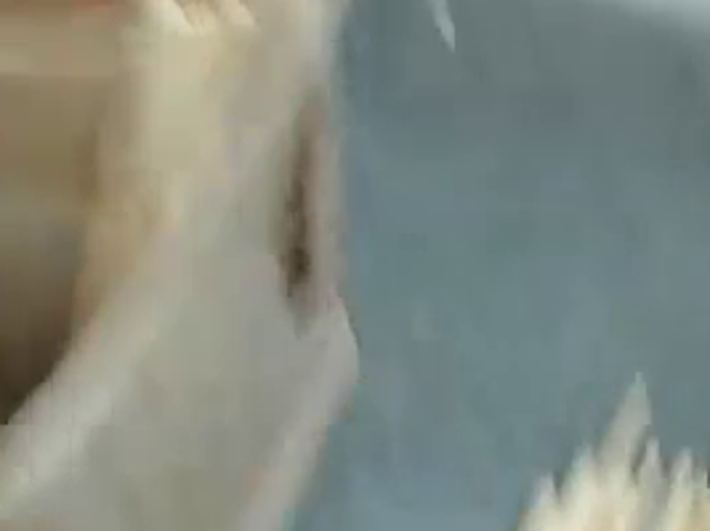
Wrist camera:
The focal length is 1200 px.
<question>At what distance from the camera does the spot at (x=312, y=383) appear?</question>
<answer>34.9 centimetres</answer>
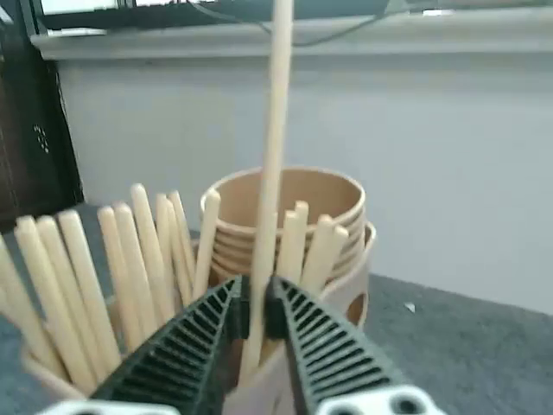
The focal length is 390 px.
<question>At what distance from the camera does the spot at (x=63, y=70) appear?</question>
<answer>58.6 centimetres</answer>
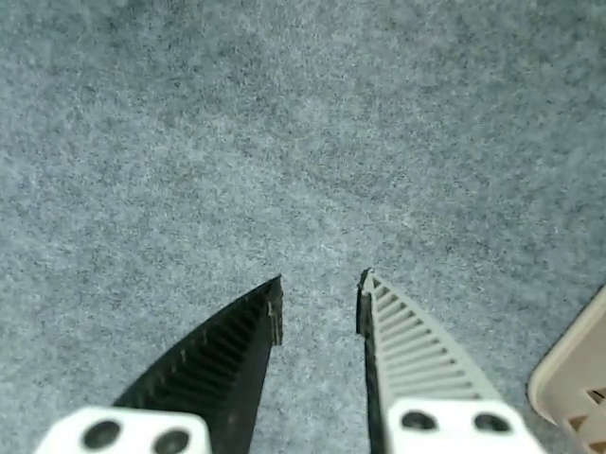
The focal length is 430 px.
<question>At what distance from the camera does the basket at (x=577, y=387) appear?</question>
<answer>18.2 centimetres</answer>
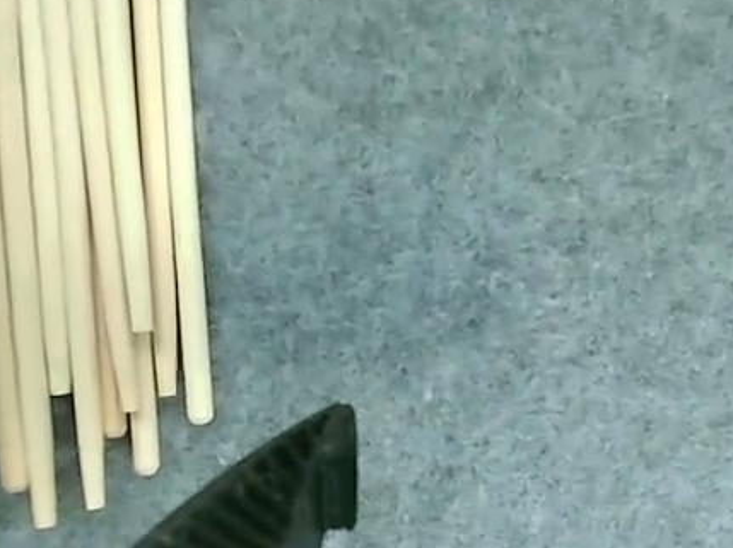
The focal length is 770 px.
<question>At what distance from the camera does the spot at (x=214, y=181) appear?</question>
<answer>17.6 centimetres</answer>
